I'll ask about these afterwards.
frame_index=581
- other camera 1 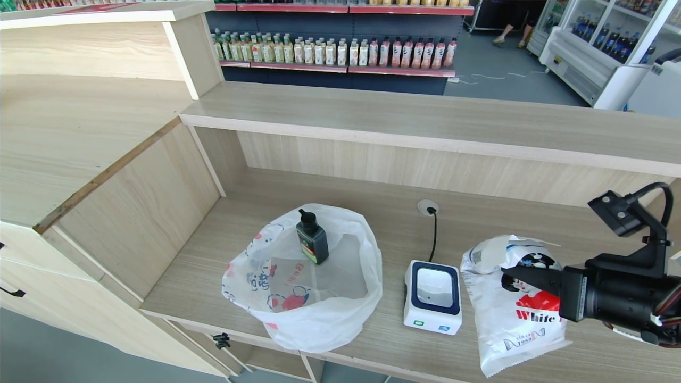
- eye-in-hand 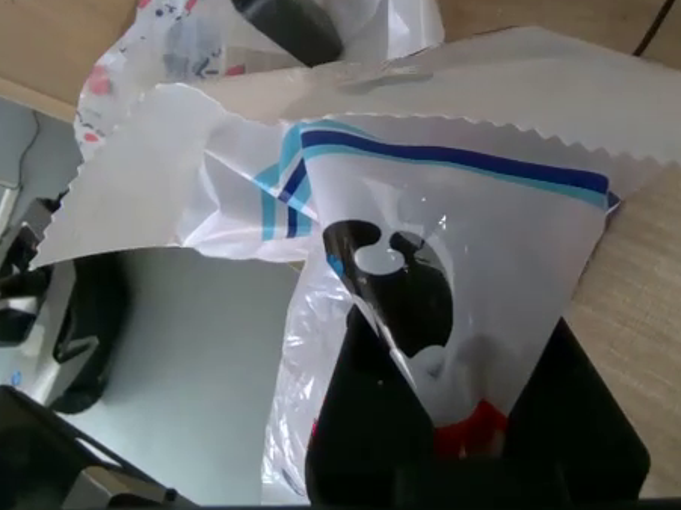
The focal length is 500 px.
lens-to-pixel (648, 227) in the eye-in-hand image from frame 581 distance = 291 millimeters
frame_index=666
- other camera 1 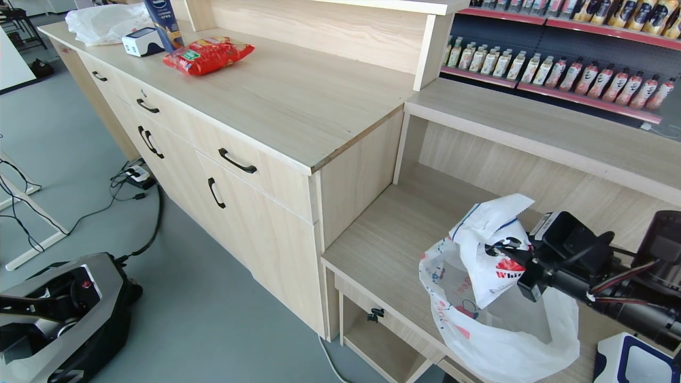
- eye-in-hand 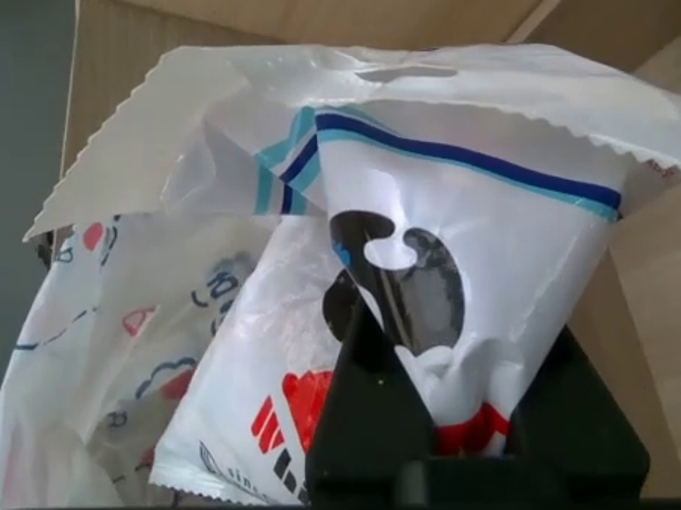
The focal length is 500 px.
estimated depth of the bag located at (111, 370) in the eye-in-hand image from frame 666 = 212 millimeters
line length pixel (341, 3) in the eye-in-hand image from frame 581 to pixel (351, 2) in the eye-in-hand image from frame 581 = 9 millimeters
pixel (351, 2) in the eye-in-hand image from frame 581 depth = 429 millimeters
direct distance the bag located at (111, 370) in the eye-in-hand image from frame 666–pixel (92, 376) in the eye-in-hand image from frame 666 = 12 millimeters
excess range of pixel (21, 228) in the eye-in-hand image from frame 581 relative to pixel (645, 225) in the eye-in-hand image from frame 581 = 1382 millimeters
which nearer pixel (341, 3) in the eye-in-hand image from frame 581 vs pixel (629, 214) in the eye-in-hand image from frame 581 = pixel (629, 214) in the eye-in-hand image from frame 581
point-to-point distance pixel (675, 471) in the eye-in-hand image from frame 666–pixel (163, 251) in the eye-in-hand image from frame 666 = 459 millimeters
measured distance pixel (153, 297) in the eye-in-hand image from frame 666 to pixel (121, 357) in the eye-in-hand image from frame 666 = 28 millimeters
